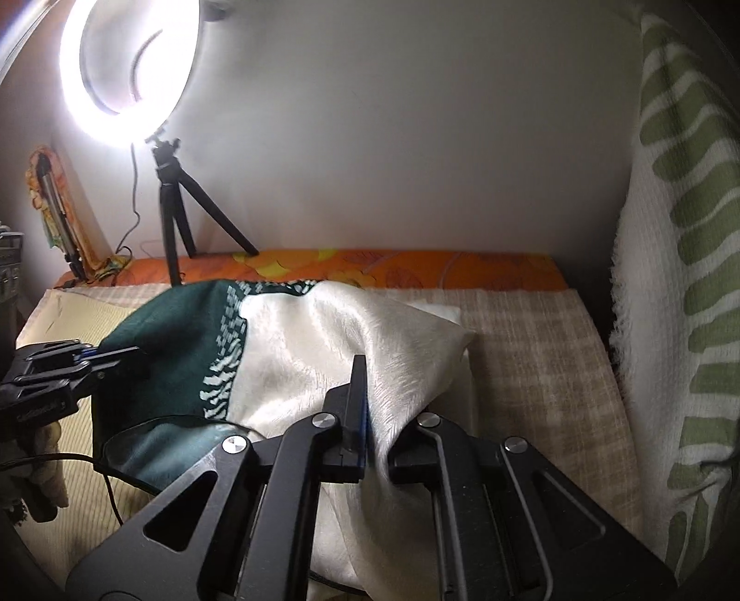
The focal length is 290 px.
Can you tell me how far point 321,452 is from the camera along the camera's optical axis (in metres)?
0.068

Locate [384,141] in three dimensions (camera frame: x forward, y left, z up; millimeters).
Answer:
(273, -13, 159)

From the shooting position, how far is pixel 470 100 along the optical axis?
0.227 meters

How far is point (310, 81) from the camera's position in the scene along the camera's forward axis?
22.9cm

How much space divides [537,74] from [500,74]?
43 millimetres

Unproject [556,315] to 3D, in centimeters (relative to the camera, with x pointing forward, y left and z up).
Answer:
(25.6, -19.6, -2.6)

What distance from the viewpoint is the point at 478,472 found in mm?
56

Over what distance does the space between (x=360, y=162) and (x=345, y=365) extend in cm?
23.6

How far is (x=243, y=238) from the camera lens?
14.09 inches

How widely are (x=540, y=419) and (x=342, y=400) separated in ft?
0.602

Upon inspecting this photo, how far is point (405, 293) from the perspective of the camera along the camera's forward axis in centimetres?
30.7

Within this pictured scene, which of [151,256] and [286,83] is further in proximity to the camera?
[151,256]

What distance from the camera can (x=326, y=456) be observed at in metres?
0.068

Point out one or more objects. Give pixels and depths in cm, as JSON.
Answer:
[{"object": "checked mat", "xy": [522, 351], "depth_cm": 23.2}, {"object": "orange floral sheet", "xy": [462, 268], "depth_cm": 33.5}]

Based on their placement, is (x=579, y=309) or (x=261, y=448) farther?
(x=579, y=309)

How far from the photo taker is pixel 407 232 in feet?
1.145

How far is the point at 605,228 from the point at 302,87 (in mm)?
419

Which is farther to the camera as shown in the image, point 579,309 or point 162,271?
point 162,271
